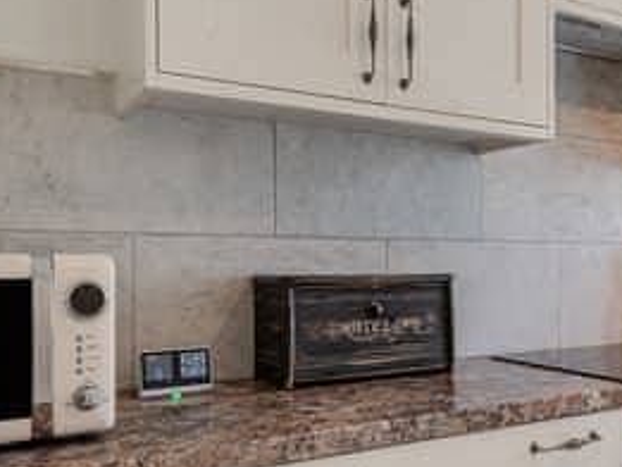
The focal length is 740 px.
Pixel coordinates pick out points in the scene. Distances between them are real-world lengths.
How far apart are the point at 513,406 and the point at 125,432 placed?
0.62 metres

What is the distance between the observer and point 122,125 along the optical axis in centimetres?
160

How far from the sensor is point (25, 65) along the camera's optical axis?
1.54 metres

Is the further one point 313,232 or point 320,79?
point 313,232

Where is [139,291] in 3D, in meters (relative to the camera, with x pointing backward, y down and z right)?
(-1.59, 0.12, -0.33)

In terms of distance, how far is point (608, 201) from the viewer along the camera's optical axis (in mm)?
2067

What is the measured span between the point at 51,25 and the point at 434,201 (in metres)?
0.89

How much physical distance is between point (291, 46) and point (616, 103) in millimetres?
1142

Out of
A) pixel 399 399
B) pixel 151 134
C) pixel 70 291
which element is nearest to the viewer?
pixel 70 291

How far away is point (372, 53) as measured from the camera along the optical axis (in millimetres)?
1476

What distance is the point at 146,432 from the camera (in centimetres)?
115

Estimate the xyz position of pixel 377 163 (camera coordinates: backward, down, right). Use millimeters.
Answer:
(-1799, -165, 168)

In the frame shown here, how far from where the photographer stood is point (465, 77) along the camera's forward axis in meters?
1.55

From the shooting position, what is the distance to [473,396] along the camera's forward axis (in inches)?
52.1

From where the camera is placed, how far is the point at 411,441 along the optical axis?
3.80 feet

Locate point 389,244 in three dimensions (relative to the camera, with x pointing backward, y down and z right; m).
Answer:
(-1.80, 0.03, 0.20)

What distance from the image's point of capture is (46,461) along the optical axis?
101 centimetres

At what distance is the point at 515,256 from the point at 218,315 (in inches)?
31.5

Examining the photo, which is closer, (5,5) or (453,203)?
(5,5)

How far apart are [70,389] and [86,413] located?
41 millimetres

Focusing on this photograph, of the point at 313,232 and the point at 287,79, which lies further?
the point at 313,232

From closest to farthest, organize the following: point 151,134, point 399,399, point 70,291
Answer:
point 70,291 < point 399,399 < point 151,134

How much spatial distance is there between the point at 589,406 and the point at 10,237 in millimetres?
1115
